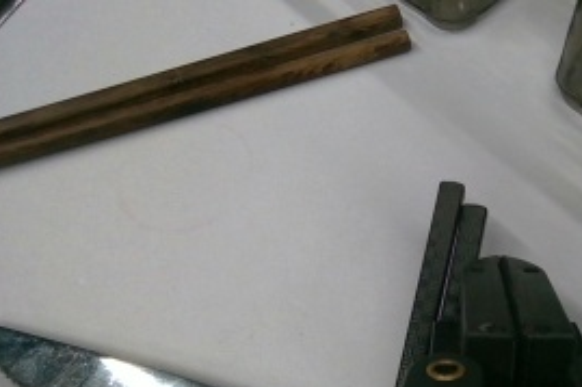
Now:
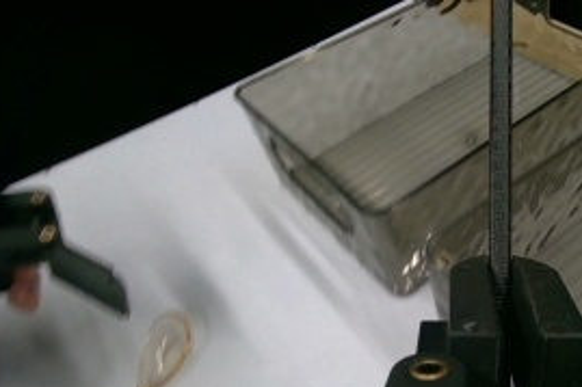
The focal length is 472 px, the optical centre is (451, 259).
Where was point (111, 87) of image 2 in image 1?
out of view
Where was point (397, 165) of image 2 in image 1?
out of view
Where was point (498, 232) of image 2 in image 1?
moved
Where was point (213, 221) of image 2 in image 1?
out of view
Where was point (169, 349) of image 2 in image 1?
out of view
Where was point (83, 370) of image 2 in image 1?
out of view
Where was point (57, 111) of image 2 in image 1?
out of view
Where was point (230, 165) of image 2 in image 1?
out of view
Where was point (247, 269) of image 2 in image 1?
out of view
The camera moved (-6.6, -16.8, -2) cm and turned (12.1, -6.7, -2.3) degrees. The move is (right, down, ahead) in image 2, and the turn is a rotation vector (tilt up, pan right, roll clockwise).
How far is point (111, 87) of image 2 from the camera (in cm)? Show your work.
Same point in image 1: out of view, so can't triangulate
Depth by eye ≈ 46.4 cm
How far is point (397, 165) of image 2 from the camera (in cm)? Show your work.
Same point in image 1: out of view, so can't triangulate
Depth by eye ≈ 34.9 cm
